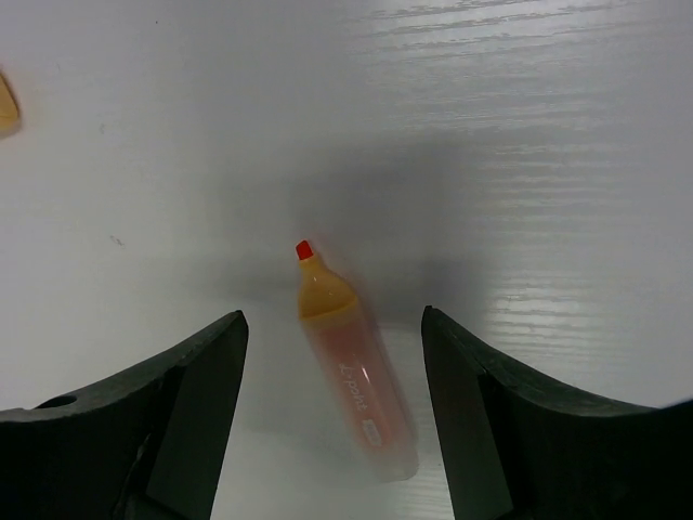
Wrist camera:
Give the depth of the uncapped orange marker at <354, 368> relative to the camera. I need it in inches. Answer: Maybe 6.4 inches.
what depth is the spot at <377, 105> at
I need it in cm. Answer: Somewhere near 13.9 centimeters.
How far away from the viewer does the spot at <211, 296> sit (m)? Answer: Roughly 0.173 meters from the viewpoint.
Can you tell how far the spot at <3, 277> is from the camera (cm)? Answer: Somewhere near 18.7 centimeters.
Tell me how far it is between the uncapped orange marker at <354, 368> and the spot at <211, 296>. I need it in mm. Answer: Looks like 64 millimeters.
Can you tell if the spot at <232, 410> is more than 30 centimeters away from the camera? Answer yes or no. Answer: No
